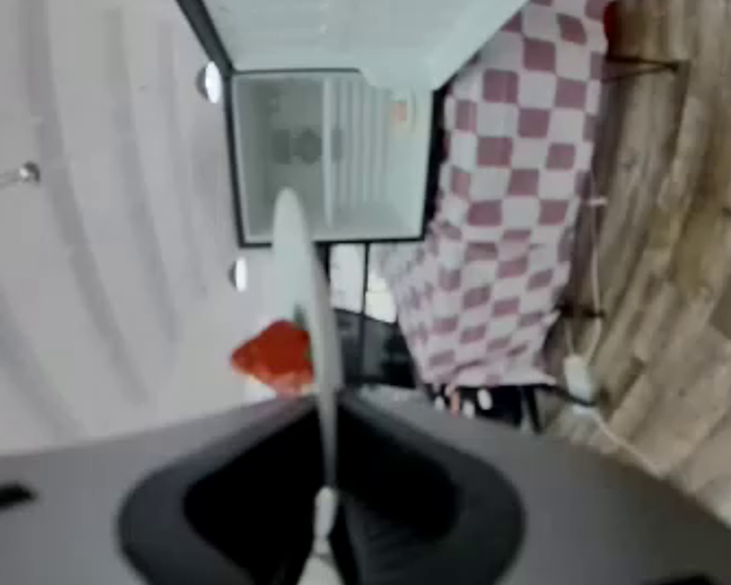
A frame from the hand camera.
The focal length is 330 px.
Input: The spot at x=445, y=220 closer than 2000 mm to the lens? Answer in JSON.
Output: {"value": true}
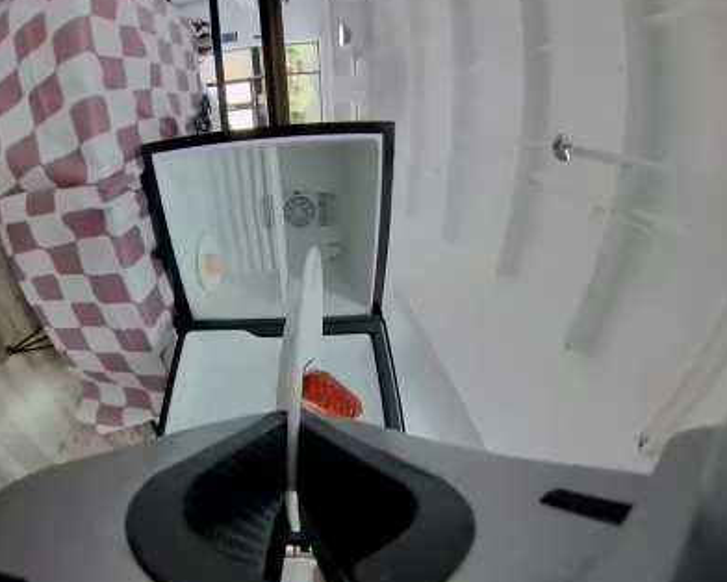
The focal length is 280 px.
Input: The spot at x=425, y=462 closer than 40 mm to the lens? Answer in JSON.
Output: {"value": false}
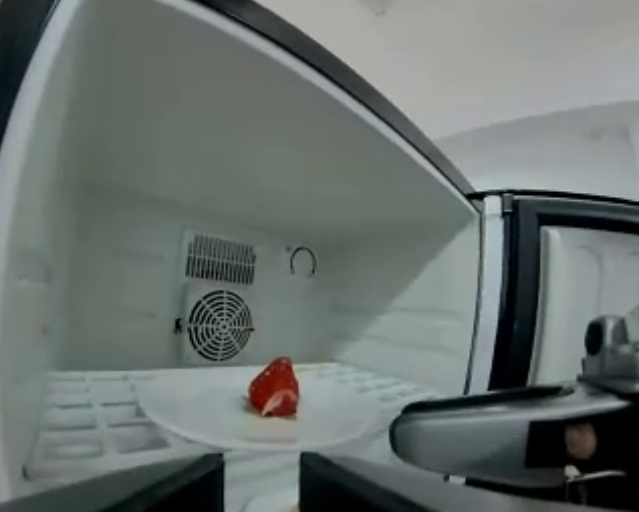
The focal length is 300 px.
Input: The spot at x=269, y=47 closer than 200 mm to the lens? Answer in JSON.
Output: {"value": true}
